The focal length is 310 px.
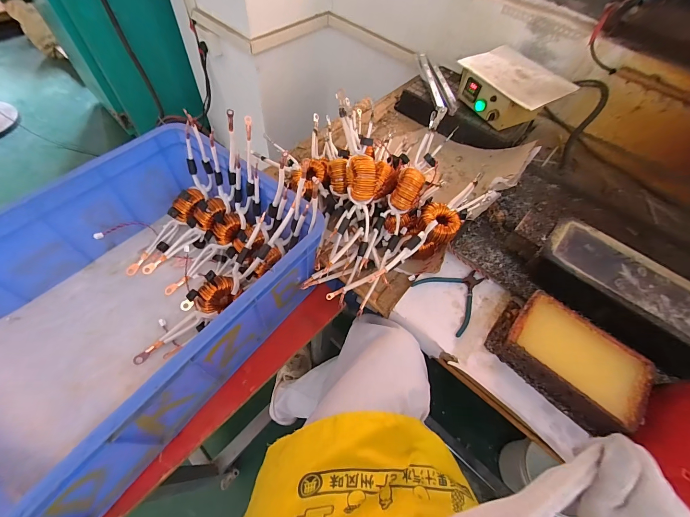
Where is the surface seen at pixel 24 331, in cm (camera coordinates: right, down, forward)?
(-57.6, 13.2, 55.2)

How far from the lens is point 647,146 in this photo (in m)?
0.841

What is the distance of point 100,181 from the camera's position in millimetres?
577

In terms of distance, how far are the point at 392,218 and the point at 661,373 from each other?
0.549m

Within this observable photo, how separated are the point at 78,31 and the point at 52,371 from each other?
4.657ft

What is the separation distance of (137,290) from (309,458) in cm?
47.8

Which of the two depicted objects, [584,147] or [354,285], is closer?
[354,285]

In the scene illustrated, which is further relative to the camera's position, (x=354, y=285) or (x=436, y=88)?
(x=436, y=88)

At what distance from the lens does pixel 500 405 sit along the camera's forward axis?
50.9cm

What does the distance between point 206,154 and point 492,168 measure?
2.211 ft

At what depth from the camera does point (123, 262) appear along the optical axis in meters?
0.652

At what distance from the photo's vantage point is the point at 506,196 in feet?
2.523

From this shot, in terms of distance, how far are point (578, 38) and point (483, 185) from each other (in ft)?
1.543

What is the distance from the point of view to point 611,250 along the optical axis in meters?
0.596

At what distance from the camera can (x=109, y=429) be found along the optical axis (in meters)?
0.342

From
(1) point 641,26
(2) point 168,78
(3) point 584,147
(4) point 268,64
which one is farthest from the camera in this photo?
(2) point 168,78

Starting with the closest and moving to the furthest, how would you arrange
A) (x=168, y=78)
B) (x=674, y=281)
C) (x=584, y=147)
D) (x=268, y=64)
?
(x=674, y=281) < (x=584, y=147) < (x=268, y=64) < (x=168, y=78)

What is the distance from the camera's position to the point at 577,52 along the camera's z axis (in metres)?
0.806

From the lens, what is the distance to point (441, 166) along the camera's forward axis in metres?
0.847

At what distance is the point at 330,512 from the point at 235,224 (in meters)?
0.510

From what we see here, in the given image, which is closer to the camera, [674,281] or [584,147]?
[674,281]

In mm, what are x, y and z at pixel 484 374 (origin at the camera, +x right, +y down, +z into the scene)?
(238, 197, 522)

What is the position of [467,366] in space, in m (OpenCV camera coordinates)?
(0.212, 0.185, 0.528)
